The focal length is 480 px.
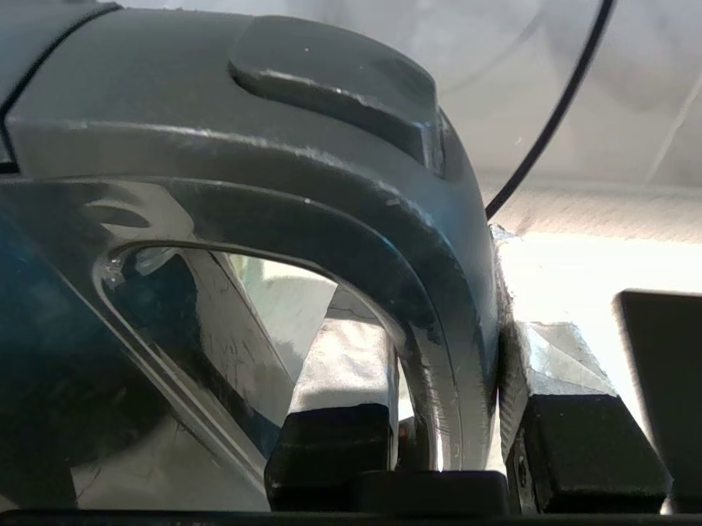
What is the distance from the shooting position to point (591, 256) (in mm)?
357

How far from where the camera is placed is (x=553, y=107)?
287 millimetres

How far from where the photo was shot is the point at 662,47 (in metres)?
0.252

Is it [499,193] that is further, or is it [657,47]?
[499,193]

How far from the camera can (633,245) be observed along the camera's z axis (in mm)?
354

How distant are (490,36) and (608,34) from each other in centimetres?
6.6

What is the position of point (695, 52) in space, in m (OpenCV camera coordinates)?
(0.196, -0.120, 0.252)

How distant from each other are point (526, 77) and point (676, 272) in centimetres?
20.4

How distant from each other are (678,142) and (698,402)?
17.2 cm

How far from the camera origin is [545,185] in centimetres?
33.0

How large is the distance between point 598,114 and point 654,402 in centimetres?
19.0

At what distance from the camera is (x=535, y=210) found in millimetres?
347

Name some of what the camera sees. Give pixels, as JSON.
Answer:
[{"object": "electric kettle", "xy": [23, 343]}]

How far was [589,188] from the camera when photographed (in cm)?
32.9

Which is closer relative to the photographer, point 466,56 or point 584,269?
point 466,56

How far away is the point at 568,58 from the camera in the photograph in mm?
264

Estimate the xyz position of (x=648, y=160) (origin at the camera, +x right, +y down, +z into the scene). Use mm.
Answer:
(204, -71, 306)
